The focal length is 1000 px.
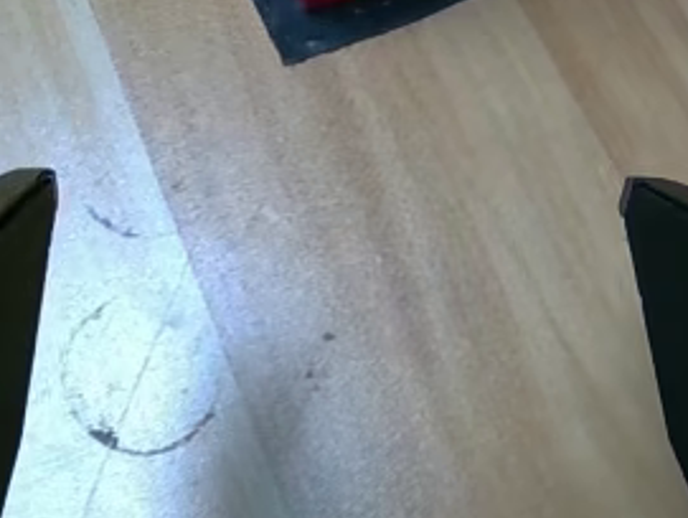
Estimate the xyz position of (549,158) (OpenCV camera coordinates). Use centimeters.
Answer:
(3.9, -1.9, 19.4)

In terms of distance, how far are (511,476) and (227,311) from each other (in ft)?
0.188

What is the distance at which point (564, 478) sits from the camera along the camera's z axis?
0.578ft

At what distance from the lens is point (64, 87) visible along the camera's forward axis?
199 millimetres

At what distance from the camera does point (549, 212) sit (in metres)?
0.191

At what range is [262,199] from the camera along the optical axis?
0.192m

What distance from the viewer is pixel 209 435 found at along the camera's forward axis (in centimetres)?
18.0

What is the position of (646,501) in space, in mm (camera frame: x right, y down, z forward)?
(49, 40, 174)

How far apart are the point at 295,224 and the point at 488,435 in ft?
0.168

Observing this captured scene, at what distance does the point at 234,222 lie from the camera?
0.191m

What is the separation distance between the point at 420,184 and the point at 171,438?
2.59 inches

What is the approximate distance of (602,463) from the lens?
0.580 feet

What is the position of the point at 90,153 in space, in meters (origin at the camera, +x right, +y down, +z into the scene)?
(-0.051, -0.021, 0.195)

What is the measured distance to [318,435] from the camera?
0.589 feet

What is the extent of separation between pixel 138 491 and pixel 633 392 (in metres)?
0.088

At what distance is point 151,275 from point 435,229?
0.177ft

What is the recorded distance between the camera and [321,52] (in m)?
0.201

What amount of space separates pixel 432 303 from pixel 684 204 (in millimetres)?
74
